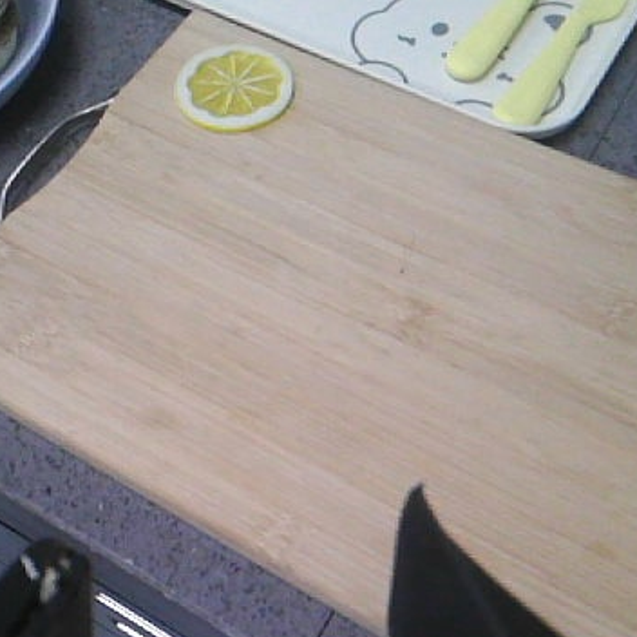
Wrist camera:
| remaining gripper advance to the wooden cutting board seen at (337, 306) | 0.265 metres |
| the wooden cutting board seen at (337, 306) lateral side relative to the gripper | right |
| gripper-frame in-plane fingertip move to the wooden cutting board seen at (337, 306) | right: 0.046 metres, down: 0.044 metres |
